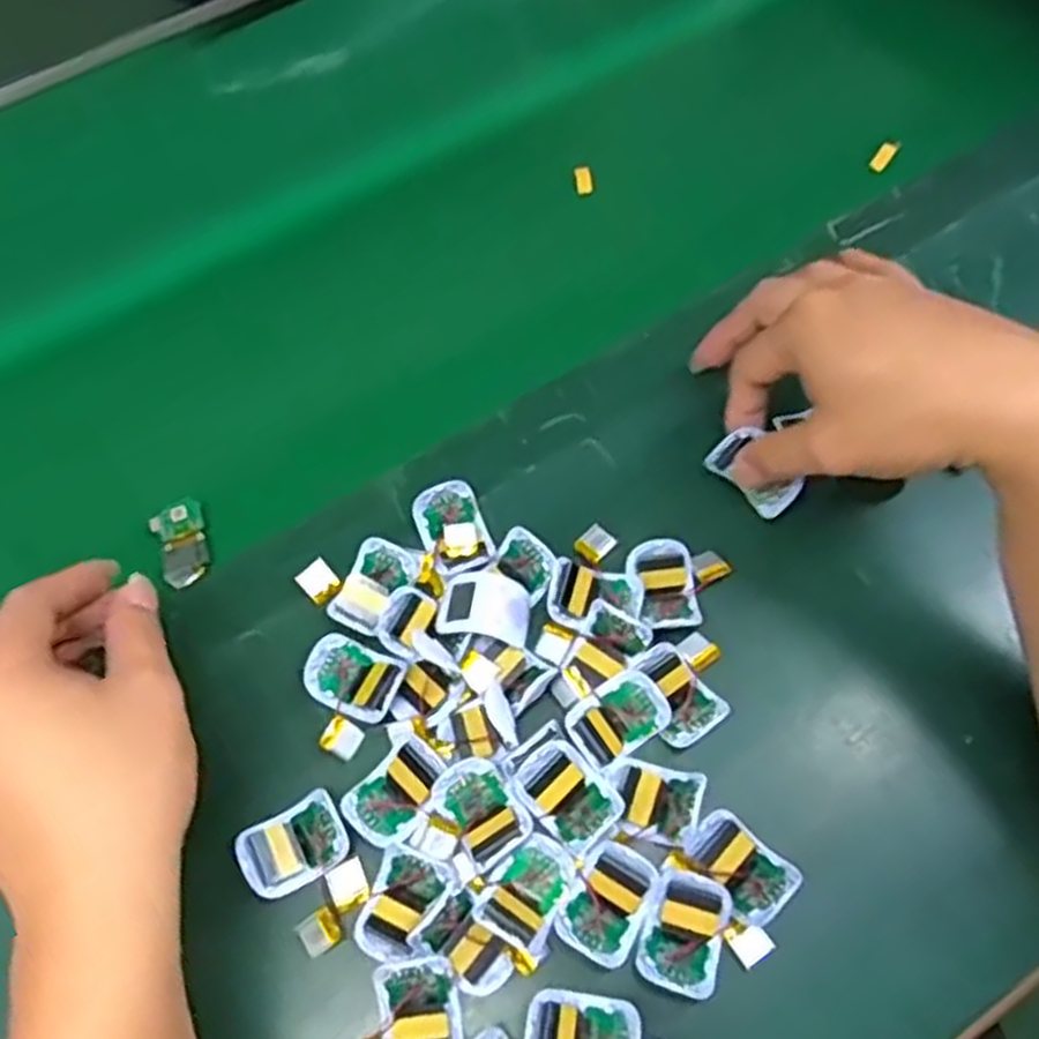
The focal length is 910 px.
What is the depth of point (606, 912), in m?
0.354
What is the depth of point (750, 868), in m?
0.355
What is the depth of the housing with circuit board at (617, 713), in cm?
38.7
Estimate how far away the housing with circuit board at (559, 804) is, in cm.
37.3
